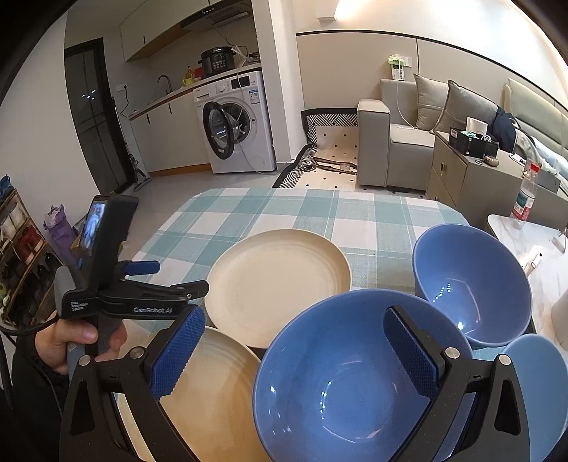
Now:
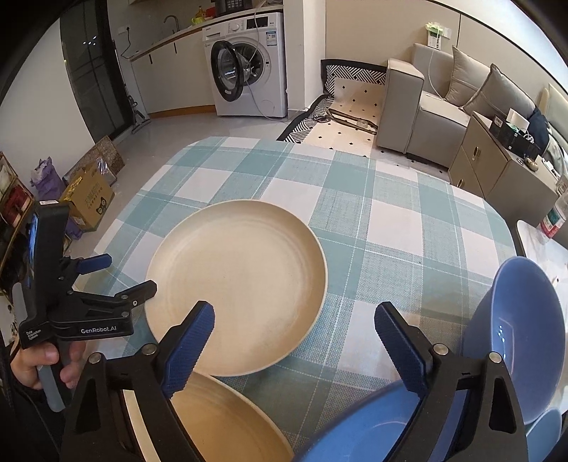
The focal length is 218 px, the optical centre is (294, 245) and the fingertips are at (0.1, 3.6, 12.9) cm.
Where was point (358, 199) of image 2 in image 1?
[323, 220]
